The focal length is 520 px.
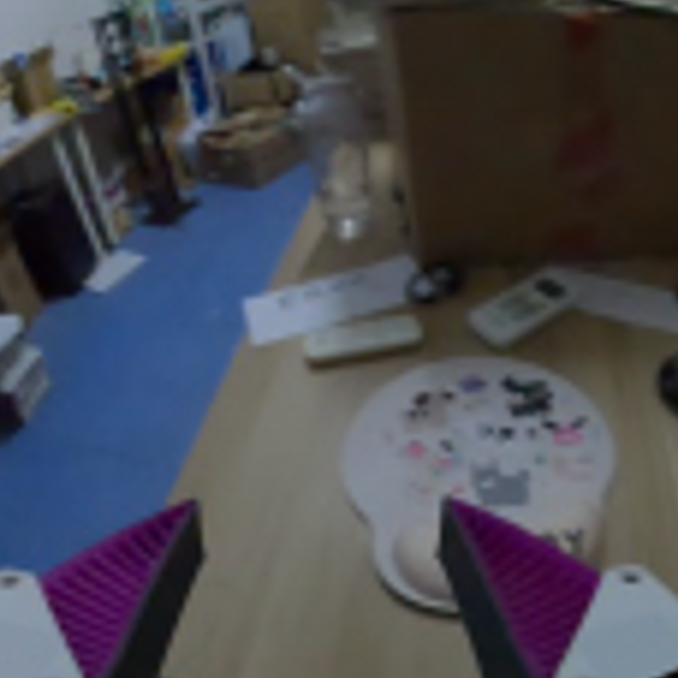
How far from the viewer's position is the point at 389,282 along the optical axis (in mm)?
628

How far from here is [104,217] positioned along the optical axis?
236.1 centimetres

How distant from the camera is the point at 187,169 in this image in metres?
2.934

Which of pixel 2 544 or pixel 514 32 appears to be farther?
pixel 2 544

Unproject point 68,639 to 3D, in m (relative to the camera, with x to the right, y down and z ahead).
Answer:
(-0.053, 0.062, 0.081)

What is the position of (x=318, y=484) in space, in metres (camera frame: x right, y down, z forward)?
(-0.016, 0.122, 0.424)

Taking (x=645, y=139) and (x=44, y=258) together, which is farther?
(x=44, y=258)

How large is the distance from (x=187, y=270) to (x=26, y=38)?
173.1cm

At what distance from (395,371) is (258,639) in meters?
0.284

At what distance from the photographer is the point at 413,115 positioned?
505 mm

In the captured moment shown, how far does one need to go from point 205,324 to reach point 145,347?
23.6 centimetres

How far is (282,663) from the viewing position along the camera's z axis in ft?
1.008

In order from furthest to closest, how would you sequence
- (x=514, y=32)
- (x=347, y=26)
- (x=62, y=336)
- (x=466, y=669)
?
(x=62, y=336), (x=347, y=26), (x=514, y=32), (x=466, y=669)

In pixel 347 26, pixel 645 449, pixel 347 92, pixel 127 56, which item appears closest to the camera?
pixel 645 449

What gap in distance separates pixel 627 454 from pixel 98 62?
11.191 ft

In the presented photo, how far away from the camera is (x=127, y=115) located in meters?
2.326

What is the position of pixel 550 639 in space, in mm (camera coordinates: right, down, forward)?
(43, 61, 86)

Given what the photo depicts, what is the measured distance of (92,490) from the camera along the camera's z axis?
1.309 metres

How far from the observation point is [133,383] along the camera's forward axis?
5.418ft

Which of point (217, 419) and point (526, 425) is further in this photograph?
point (217, 419)

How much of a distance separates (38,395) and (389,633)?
5.457 feet

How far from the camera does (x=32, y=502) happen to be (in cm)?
128.2

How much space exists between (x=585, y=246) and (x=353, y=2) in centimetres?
39.6
